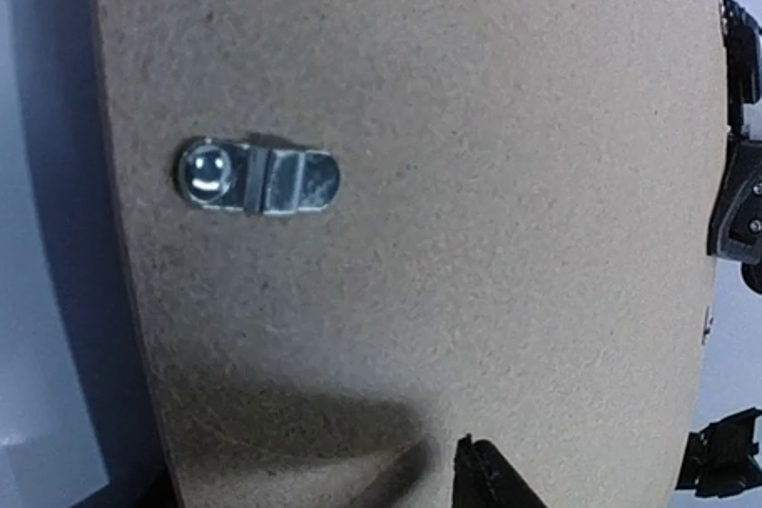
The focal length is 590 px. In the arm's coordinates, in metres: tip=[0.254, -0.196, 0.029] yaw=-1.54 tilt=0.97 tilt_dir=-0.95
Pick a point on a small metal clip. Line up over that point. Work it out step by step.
Small metal clip: pixel (223, 176)
Going straight down, the gripper lands at: (334, 470)
Offset right in the image ≈ -0.027 m
Offset up in the image ≈ 0.051 m
Image right, in the arm's axes = (cos(yaw), sin(yaw)) = (cos(-1.54), sin(-1.54)) = (0.031, -1.000)
Image up, in the arm's axes = (-sin(yaw), cos(yaw)) = (1.000, 0.031)
Move = offset right × image right + offset up × image up = -0.027 × (0.031, -1.000) + 0.051 × (1.000, 0.031) = (0.050, 0.029) m
New position = tip + move = (0.254, -0.196) + (0.050, 0.029) = (0.304, -0.167) m
Length of the move = √(0.050² + 0.029²) = 0.058 m
Lined up before moving (within 0.02 m)? 0.058 ≥ 0.02, so no
